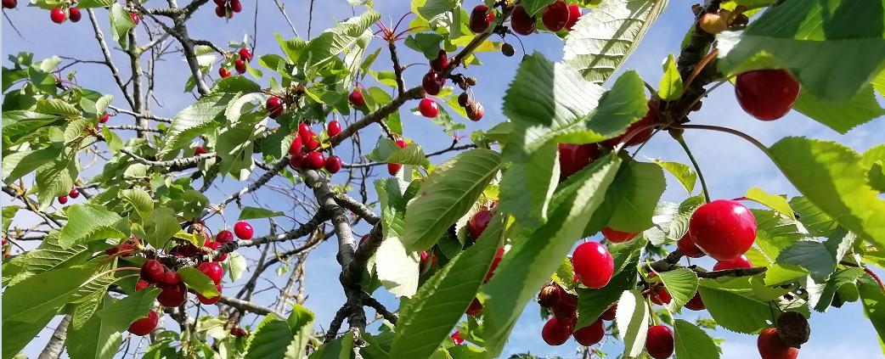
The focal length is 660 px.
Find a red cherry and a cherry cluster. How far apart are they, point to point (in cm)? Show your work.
Red cherry: at (723, 229), depth ≈ 21.4 cm
Cherry cluster: at (174, 279), depth ≈ 37.9 cm
Offset across the image ≈ 24.9 cm
Depth offset = 37.9 - 21.4 = 16.5 cm
Straight-line distance = sqrt(offset across the image^2 + depth offset^2) = sqrt(24.9^2 + 16.5^2) = 29.9 cm
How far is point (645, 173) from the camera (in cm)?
18.1
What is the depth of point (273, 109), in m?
0.56
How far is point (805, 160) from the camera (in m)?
0.16
